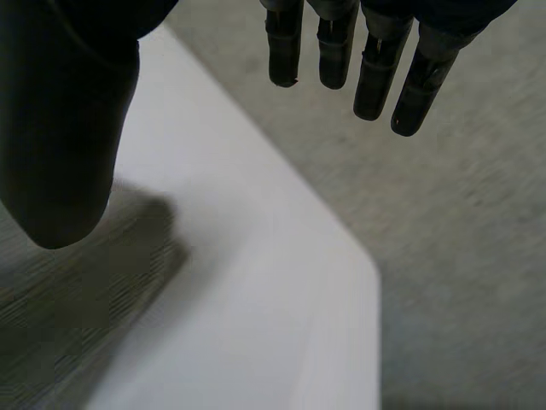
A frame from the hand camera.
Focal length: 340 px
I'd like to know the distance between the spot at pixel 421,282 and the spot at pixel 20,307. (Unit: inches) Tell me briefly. About 25.3 in apart.
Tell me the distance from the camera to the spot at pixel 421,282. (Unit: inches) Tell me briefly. Maybe 25.6 in.
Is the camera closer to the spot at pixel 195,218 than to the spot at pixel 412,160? yes
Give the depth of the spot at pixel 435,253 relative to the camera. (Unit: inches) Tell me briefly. Depth: 24.4 in.
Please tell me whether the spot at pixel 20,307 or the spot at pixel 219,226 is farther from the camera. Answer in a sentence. The spot at pixel 219,226, it's more distant.
